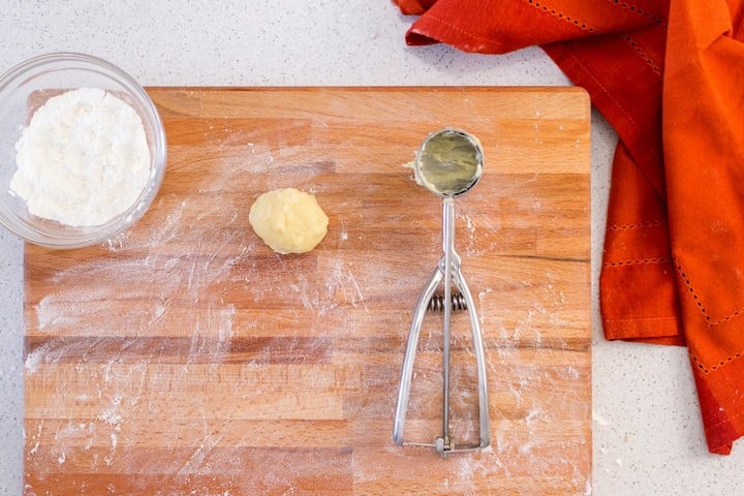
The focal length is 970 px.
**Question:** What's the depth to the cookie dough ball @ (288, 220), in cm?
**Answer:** Approximately 62.6 centimetres.

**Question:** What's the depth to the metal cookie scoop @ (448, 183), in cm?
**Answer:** Approximately 62.0 centimetres.

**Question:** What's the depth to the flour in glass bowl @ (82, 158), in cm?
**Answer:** Approximately 62.8 centimetres.

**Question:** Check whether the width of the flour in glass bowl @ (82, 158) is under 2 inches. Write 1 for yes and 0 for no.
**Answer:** 0

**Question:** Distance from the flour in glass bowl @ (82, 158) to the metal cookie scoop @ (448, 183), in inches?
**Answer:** Around 9.3 inches.

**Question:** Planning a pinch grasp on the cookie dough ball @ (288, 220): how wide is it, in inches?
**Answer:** It measures about 2.0 inches.

